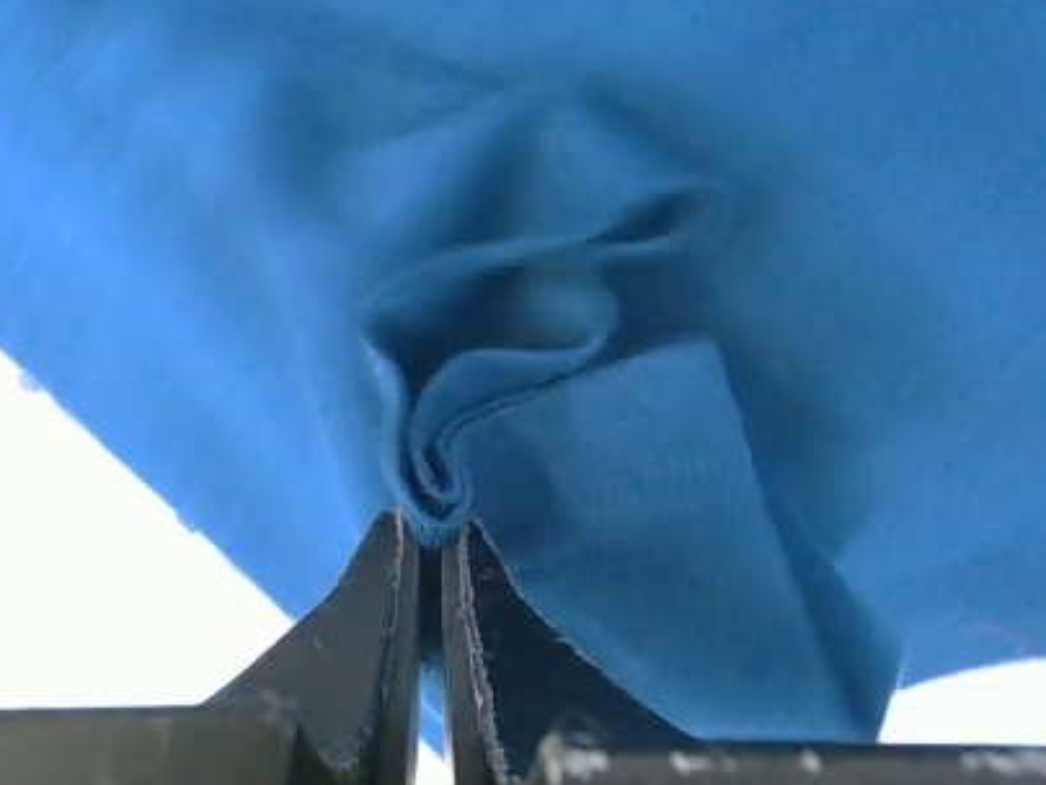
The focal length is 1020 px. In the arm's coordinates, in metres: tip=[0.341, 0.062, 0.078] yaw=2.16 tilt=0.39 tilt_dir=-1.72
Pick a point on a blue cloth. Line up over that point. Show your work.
Blue cloth: pixel (486, 404)
Spot straight below the gripper: (477, 441)
Error right in the image ≈ 0.000 m
Error up in the image ≈ 0.004 m
Image right, in the arm's axes = (cos(yaw), sin(yaw)) = (cos(2.16), sin(2.16)) = (-0.556, 0.831)
Image up, in the arm's axes = (-sin(yaw), cos(yaw)) = (-0.831, -0.556)
Move = error right × image right + error up × image up = 0.000 × (-0.556, 0.831) + 0.004 × (-0.831, -0.556) = (-0.003, -0.002) m
New position = tip + move = (0.341, 0.062) + (-0.003, -0.002) = (0.338, 0.060) m
Length of the move = √((-0.003)² + (-0.002)²) = 0.004 m
Lined up already (within 0.02 m)? 0.004 < 0.02, so yes
